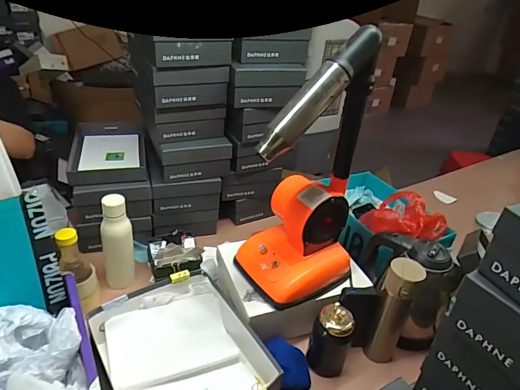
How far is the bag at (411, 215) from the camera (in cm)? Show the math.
Edge pixels: (360, 216), (447, 228)
Real size across the line of sight ≈ 22.0 cm
Size in pixels = √((447 - 360)² + (228 - 216)²) = 88 px
Focal length ≈ 380 px
Distance = focal length × real size / size in pixels = 380 × 22.0 / 88 = 95.0 cm
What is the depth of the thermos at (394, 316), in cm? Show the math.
Edge pixels: (412, 259), (370, 360)
Real size across the line of sight ≈ 21.8 cm
Size in pixels = √((412 - 370)² + (360 - 259)²) = 109 px
Distance = focal length × real size / size in pixels = 380 × 21.8 / 109 = 76.0 cm
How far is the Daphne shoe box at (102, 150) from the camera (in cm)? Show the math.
Edge pixels: (68, 159), (146, 159)
Real size across the line of sight ≈ 21.5 cm
Size in pixels = 146 - 68 = 78 px
Distance = focal length × real size / size in pixels = 380 × 21.5 / 78 = 104.7 cm
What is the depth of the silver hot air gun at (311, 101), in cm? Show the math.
Edge pixels: (377, 28), (260, 156)
Real size across the line of sight ≈ 28.2 cm
Size in pixels = √((377 - 260)² + (156 - 28)²) = 173 px
Distance = focal length × real size / size in pixels = 380 × 28.2 / 173 = 61.9 cm
